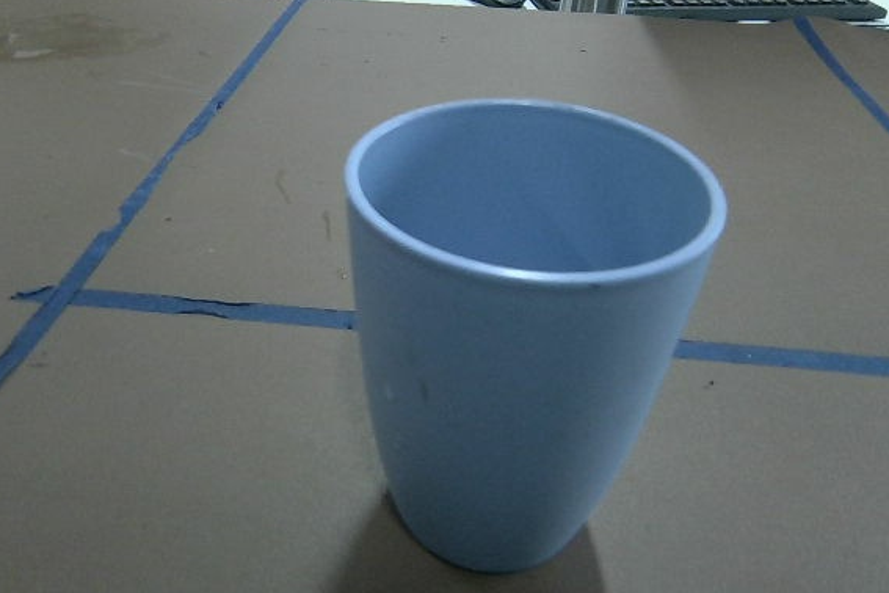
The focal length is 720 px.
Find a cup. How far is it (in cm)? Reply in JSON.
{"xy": [532, 239], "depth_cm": 19.6}
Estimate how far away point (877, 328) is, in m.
0.283
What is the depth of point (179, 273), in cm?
29.7
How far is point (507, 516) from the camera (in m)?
0.173
